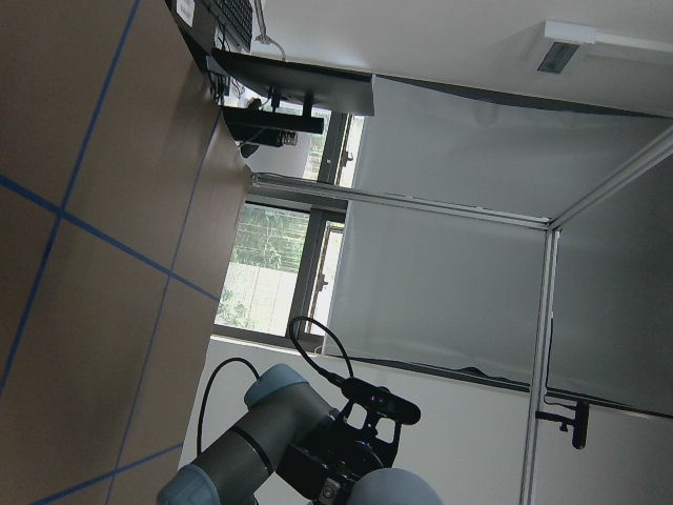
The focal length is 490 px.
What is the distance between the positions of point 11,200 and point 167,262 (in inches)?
18.52

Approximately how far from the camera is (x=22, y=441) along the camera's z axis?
649 millimetres

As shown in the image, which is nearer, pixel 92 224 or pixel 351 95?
pixel 92 224

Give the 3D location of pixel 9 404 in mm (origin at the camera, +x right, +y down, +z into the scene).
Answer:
(-407, 187, 605)

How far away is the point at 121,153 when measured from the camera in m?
0.757

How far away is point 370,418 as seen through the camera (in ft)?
1.653

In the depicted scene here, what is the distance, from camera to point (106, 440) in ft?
2.911

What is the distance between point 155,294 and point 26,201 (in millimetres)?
435

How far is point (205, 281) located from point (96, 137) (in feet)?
1.991

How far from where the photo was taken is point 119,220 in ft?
2.595

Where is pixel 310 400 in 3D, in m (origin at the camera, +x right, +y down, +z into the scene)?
(-0.031, 0.175, 0.585)

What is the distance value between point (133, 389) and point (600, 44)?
2.468 metres

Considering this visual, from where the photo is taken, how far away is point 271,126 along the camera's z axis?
1090mm

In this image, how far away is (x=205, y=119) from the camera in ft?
3.498

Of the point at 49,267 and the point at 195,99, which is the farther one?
the point at 195,99

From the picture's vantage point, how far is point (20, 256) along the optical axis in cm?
57.5

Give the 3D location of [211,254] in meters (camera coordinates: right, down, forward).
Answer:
(-0.321, -0.001, 1.256)

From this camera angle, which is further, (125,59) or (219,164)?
(219,164)

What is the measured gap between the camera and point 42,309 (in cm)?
63.8

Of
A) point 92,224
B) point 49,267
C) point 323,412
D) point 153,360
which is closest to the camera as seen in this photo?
point 323,412

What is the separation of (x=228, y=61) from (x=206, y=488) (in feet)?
2.488

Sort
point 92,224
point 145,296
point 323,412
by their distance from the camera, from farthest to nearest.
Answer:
point 145,296
point 92,224
point 323,412

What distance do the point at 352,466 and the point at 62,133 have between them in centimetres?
52.8
